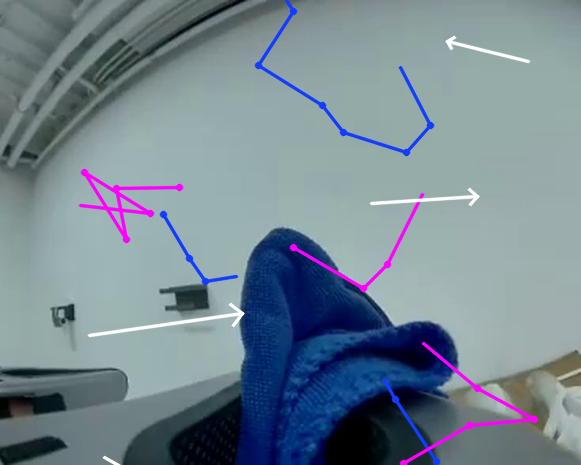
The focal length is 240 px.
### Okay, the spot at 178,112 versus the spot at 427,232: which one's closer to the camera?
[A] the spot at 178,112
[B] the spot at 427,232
B

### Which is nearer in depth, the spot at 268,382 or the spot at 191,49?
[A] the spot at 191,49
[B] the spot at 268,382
B

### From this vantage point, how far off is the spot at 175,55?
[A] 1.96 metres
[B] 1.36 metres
B

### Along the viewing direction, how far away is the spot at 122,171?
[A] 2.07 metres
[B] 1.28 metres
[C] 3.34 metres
B

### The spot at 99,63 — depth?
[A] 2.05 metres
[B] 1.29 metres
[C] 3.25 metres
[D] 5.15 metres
B

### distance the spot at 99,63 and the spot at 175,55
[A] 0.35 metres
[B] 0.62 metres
B

